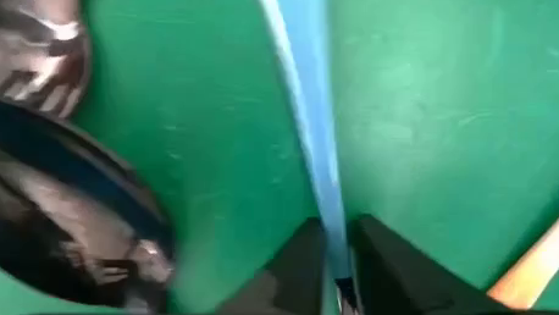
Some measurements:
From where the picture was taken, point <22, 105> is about 7.5cm away.
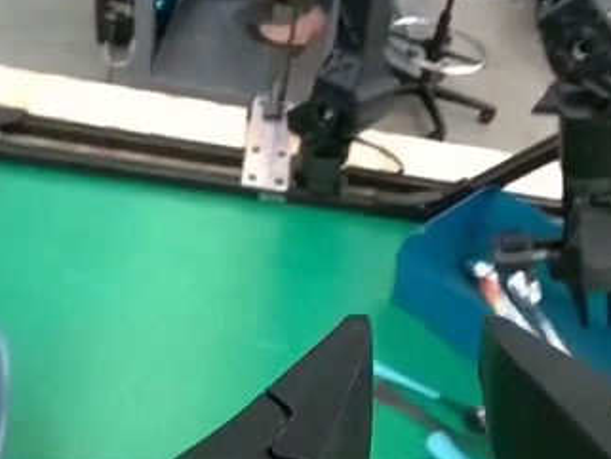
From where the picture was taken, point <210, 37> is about 237.7cm away.
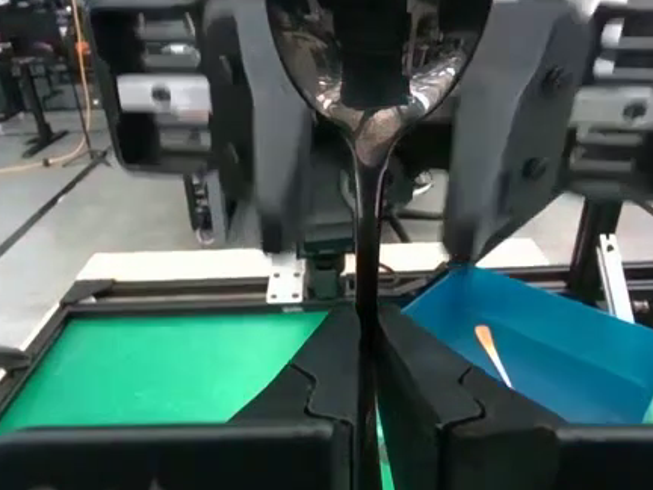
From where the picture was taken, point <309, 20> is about 9.5cm away.
